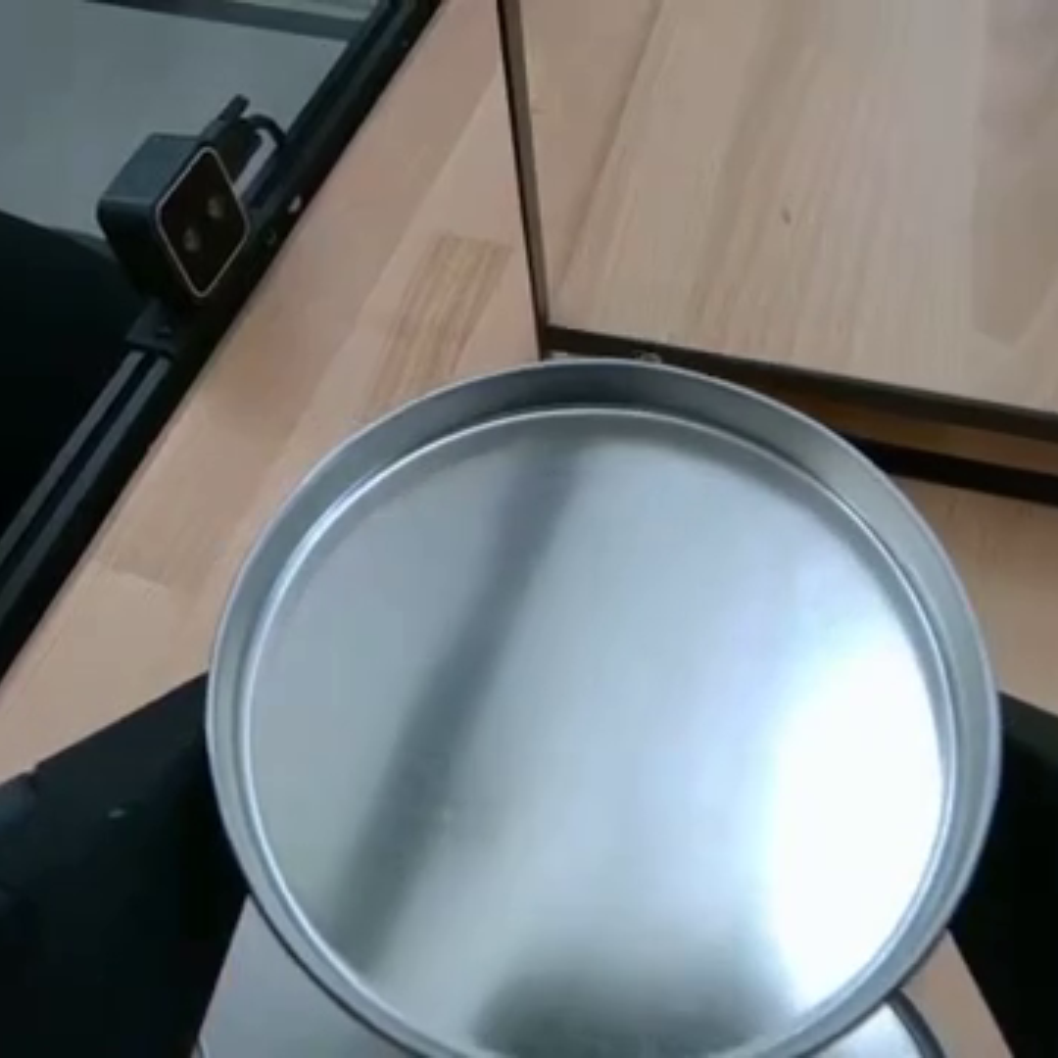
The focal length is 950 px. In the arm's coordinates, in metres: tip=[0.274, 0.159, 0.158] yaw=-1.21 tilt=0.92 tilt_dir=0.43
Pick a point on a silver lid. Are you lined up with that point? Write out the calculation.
Silver lid: pixel (603, 709)
Where the gripper would land if lowered vertically: (590, 684)
Error right in the image ≈ 0.001 m
Error up in the image ≈ -0.010 m
Image right, in the arm's axes = (cos(yaw), sin(yaw)) = (cos(-1.21), sin(-1.21)) = (0.353, -0.936)
Image up, in the arm's axes = (-sin(yaw), cos(yaw)) = (0.936, 0.353)
Move = error right × image right + error up × image up = 0.001 × (0.353, -0.936) + (-0.010) × (0.936, 0.353) = (-0.009, -0.004) m
Target = tip + move = (0.274, 0.159) + (-0.009, -0.004) = (0.265, 0.155) m
Distance to move = √((-0.009)² + (-0.004)²) = 0.010 m
Lined up (within 0.02 m)? 0.010 < 0.02, so yes
